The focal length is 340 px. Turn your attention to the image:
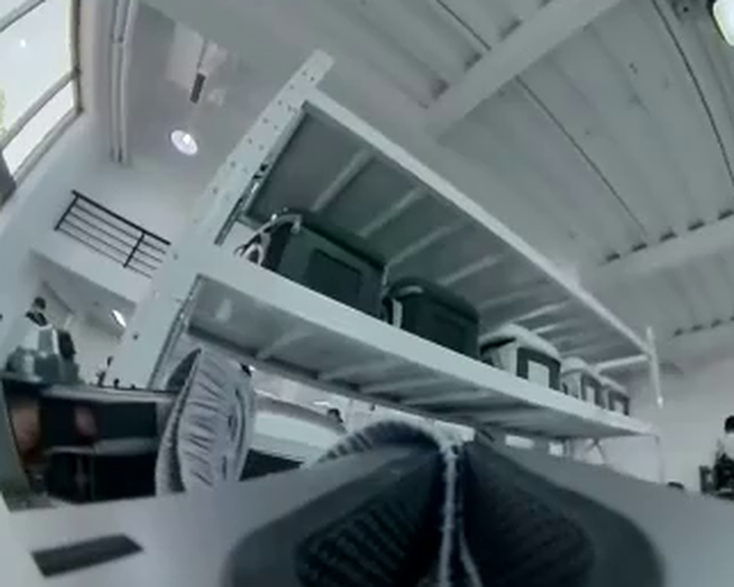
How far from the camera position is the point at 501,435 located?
5.068ft

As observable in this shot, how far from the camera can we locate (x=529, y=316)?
1.322 metres

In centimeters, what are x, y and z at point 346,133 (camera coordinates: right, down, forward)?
(-5.5, -34.5, 71.7)

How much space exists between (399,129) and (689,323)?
12.719 ft

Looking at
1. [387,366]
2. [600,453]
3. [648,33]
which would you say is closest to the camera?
[387,366]

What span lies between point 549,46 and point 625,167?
1.026m

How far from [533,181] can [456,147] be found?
56.2 centimetres

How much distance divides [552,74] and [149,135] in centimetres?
665.8

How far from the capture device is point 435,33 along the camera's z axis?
4.336ft

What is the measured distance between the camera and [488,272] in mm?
1113

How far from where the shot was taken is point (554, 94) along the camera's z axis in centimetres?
139.0

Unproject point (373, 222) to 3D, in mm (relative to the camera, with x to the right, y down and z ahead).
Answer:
(17, -212, 1030)

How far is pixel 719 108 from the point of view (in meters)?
1.022

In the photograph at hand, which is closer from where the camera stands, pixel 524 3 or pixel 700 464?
pixel 524 3

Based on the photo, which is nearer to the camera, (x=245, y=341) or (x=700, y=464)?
(x=245, y=341)

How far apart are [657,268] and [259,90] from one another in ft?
15.756

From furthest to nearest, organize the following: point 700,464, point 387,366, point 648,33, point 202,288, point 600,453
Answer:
point 700,464 > point 600,453 > point 648,33 > point 387,366 > point 202,288

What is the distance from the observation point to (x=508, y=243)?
0.907 metres

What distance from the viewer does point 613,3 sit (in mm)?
785

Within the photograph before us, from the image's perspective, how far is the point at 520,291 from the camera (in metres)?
1.158

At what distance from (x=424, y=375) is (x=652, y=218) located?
2221 millimetres

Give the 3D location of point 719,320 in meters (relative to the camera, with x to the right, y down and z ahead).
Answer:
(3.906, 0.415, 2.619)

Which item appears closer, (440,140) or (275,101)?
(275,101)
